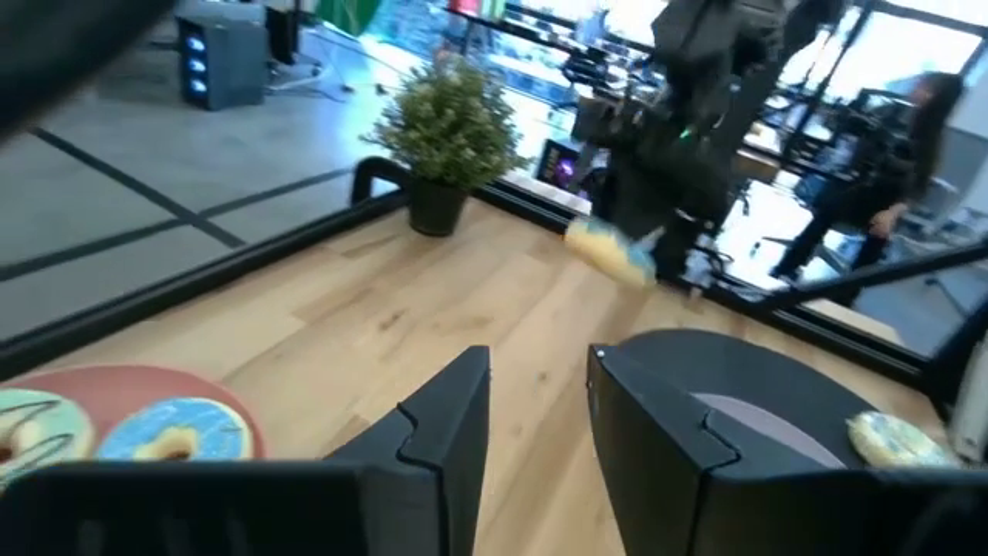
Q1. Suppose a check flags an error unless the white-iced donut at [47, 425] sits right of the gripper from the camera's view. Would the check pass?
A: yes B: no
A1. B

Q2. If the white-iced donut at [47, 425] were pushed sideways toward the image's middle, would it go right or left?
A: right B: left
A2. A

